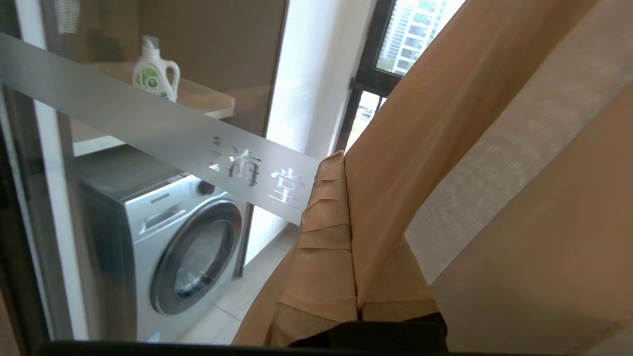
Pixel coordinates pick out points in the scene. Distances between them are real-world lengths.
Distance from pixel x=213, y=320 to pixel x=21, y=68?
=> 131.7cm.
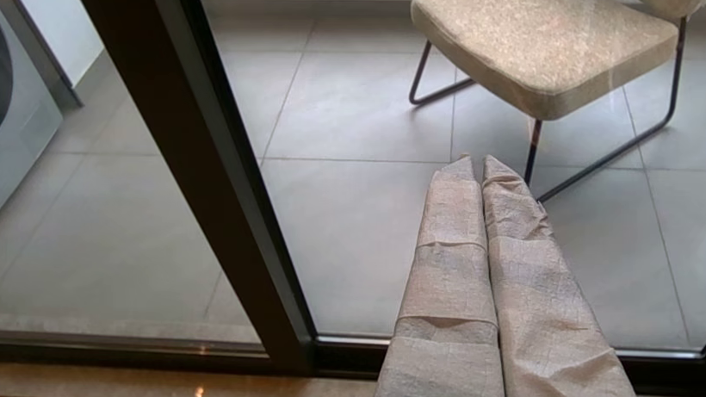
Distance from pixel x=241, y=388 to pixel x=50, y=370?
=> 46.0cm.
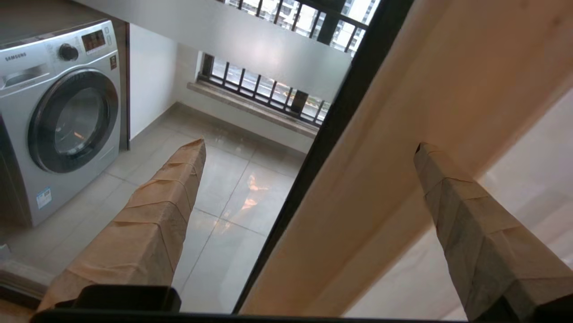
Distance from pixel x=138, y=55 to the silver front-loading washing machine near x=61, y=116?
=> 55.0cm.
